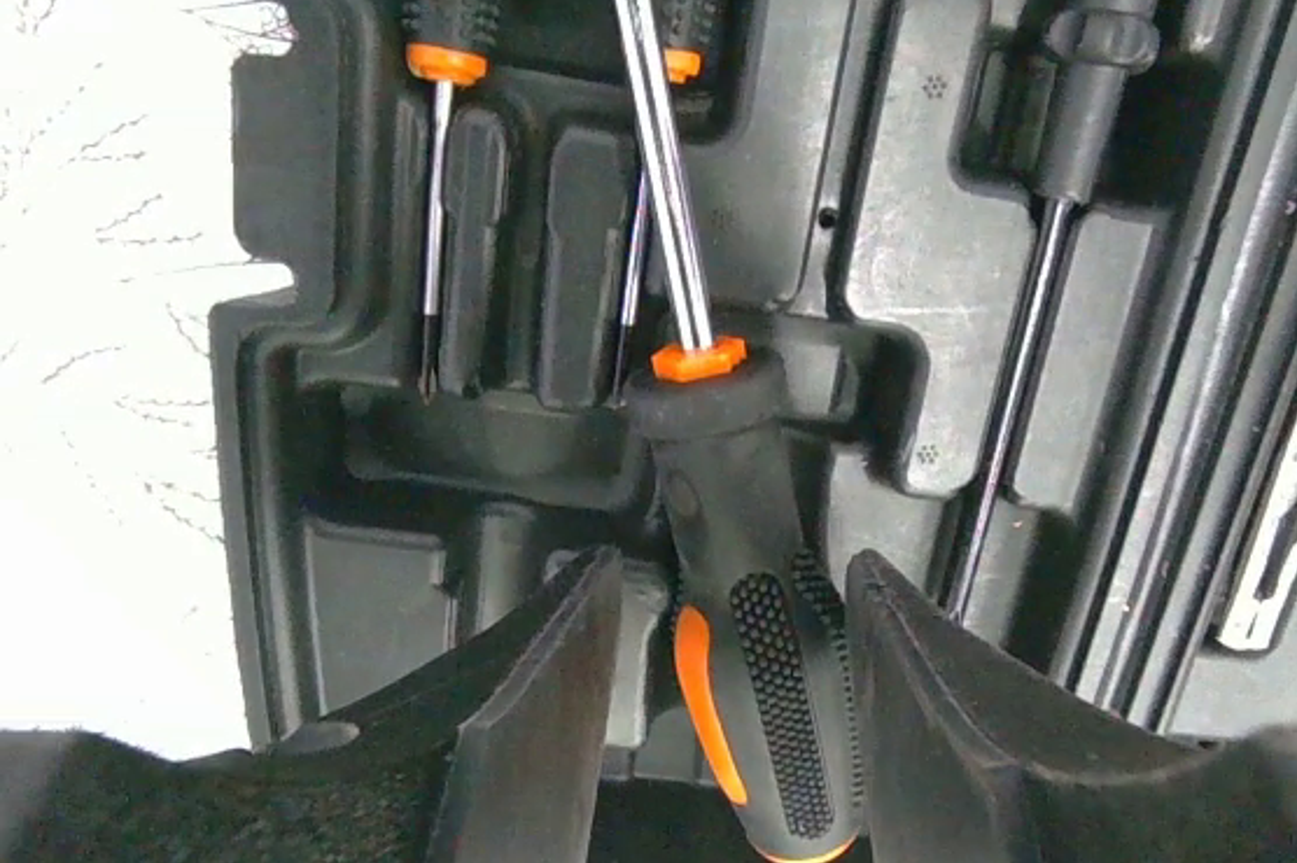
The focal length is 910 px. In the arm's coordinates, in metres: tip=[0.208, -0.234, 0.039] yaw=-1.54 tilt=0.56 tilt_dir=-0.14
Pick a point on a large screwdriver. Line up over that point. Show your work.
Large screwdriver: pixel (759, 635)
Where the gripper would land: (728, 568)
Gap right in the image ≈ 0.005 m
Gap up in the image ≈ -0.009 m
Image right, in the arm's axes = (cos(yaw), sin(yaw)) = (cos(-1.54), sin(-1.54)) = (0.031, -1.000)
Image up, in the arm's axes = (-sin(yaw), cos(yaw)) = (1.000, 0.031)
Move = gap right * image right + gap up * image up = 0.005 * (0.031, -1.000) + (-0.009) * (1.000, 0.031) = (-0.009, -0.005) m
New position = tip + move = (0.208, -0.234) + (-0.009, -0.005) = (0.199, -0.239) m
Distance to move = sqrt((-0.009)^2 + (-0.005)^2) = 0.010 m
Lined up before moving (within 0.02 m)? 0.010 < 0.02, so yes
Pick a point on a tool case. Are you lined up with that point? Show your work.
Tool case: pixel (864, 110)
Where the gripper would land: (728, 568)
Gap right in the image ≈ 0.021 m
Gap up in the image ≈ 0.071 m
Image right, in the arm's axes = (cos(yaw), sin(yaw)) = (cos(-1.54), sin(-1.54)) = (0.031, -1.000)
Image up, in the arm's axes = (-sin(yaw), cos(yaw)) = (1.000, 0.031)
Move = gap right * image right + gap up * image up = 0.021 * (0.031, -1.000) + 0.071 * (1.000, 0.031) = (0.072, -0.019) m
New position = tip + move = (0.208, -0.234) + (0.072, -0.019) = (0.280, -0.253) m
Distance to move = sqrt(0.072^2 + (-0.019)^2) = 0.074 m
Lined up (within 0.02 m)? 0.074 >= 0.02, so no
